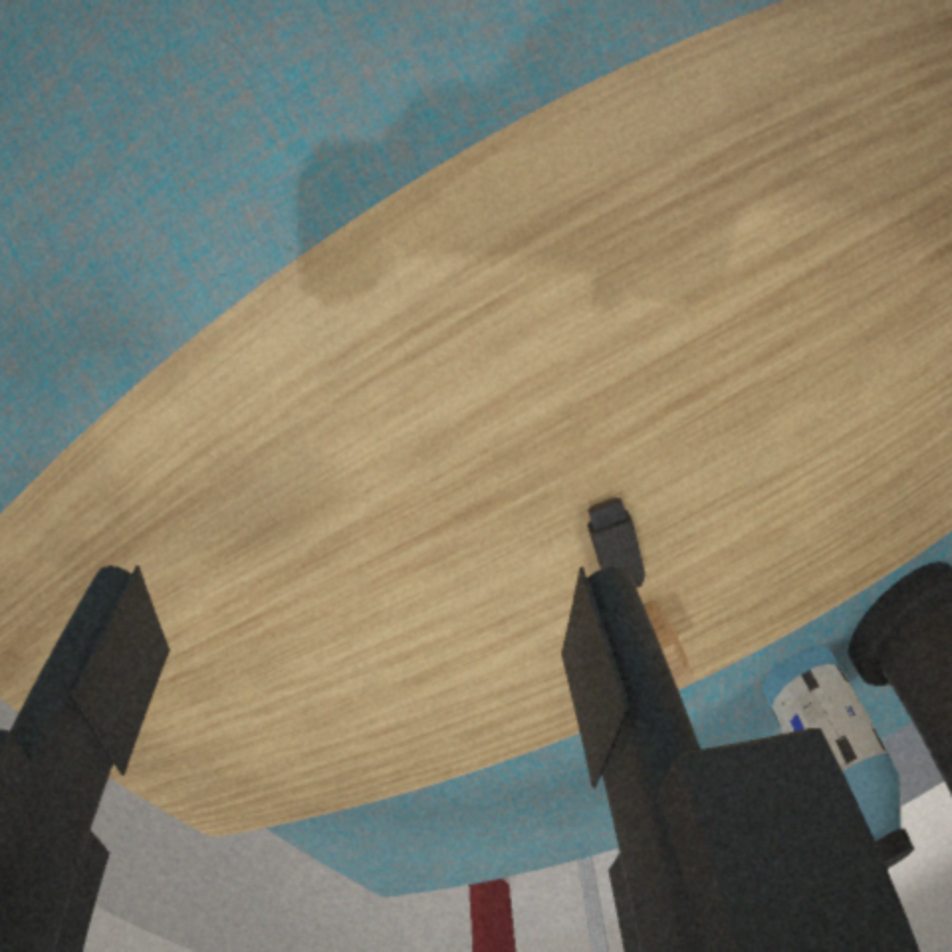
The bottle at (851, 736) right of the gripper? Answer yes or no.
yes
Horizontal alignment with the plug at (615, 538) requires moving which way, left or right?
right
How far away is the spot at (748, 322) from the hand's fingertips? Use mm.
177 mm
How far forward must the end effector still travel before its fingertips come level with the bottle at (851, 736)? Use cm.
5.8 cm
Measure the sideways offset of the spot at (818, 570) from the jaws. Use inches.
8.3 in right
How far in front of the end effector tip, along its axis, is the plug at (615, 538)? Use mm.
111 mm
